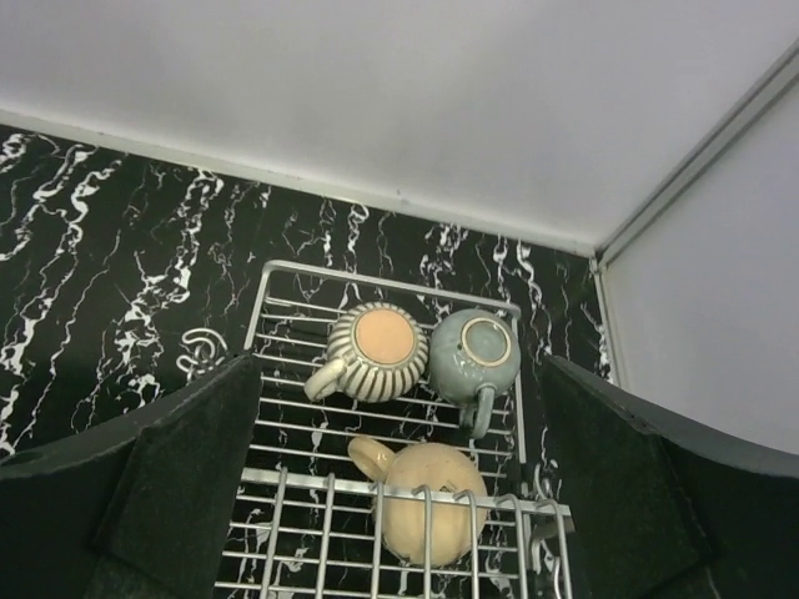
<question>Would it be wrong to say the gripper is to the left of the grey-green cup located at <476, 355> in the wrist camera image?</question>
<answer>No</answer>
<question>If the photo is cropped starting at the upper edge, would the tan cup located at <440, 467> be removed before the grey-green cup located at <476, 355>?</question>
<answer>No</answer>
